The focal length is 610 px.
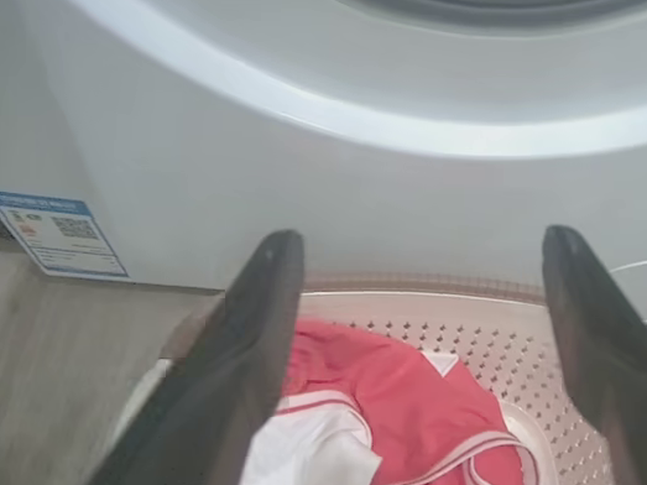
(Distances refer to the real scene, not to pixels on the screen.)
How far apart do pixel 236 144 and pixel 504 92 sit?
0.518 feet

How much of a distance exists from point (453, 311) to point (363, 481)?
4.93 inches

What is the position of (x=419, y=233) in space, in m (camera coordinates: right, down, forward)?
(0.067, -0.007, 0.418)

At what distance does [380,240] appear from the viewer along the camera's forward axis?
43.3cm

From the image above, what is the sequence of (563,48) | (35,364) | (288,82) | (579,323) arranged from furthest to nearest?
(35,364) → (288,82) → (563,48) → (579,323)

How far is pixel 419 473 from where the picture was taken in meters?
0.405

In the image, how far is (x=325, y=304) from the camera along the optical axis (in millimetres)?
413

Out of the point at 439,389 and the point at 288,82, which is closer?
the point at 288,82

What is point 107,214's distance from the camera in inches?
18.15

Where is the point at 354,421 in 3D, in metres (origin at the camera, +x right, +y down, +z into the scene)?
(0.023, 0.125, 0.436)

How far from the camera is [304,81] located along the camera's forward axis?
34.1cm

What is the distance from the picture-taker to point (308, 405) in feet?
1.448

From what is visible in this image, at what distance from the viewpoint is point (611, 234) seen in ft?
1.272

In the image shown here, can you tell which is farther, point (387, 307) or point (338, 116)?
point (387, 307)

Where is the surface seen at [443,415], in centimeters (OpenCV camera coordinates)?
(8.4, 12.1, 42.3)

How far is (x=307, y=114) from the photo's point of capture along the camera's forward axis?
34.6cm

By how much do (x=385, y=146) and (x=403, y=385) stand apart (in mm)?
188

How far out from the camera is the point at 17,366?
55.2 cm

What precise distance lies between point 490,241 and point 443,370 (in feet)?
0.359

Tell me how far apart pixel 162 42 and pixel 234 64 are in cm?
3.6

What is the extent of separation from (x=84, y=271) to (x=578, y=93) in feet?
1.372

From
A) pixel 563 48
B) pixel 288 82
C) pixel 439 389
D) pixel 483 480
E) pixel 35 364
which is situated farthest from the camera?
pixel 35 364

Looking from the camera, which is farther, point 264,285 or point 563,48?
point 563,48
